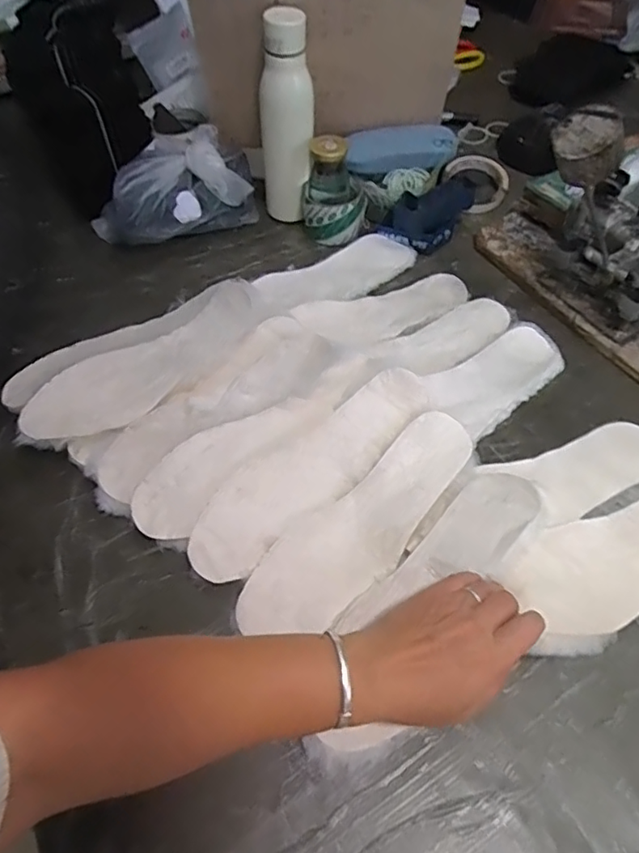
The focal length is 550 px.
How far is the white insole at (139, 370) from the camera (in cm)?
56.7
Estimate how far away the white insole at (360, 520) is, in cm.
48.5
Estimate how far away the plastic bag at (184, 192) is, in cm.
74.8
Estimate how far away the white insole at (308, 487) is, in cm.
51.1
